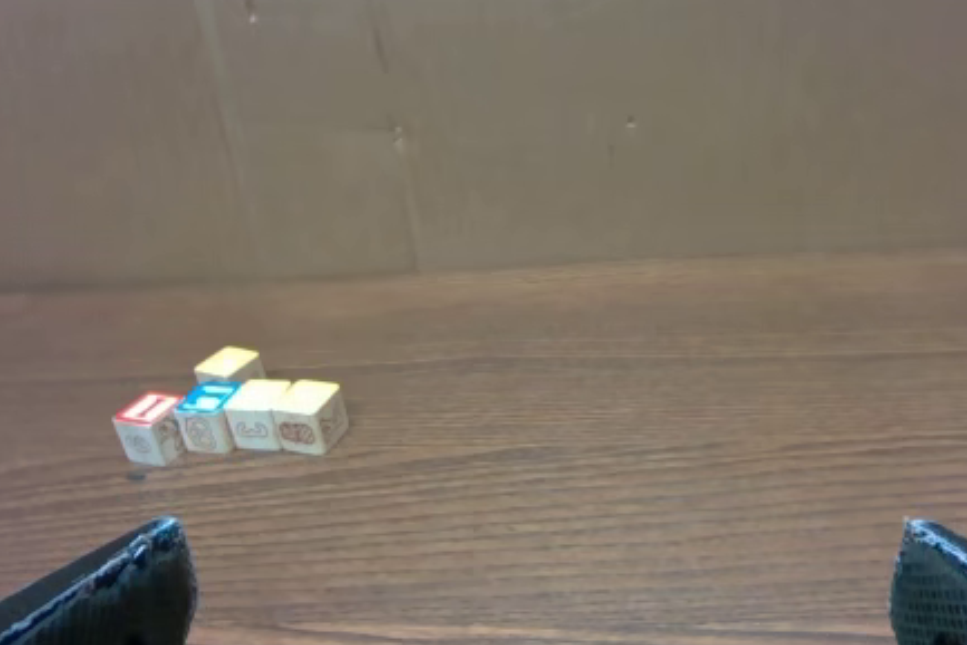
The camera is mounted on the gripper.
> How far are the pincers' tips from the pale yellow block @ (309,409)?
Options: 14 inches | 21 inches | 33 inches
14 inches
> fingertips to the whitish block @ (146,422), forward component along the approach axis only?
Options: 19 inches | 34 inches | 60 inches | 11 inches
11 inches
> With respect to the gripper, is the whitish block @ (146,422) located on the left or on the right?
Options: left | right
left
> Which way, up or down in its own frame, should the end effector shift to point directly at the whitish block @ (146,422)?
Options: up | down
down
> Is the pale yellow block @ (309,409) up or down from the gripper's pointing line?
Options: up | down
down
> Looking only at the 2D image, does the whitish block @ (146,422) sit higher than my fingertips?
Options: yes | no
yes
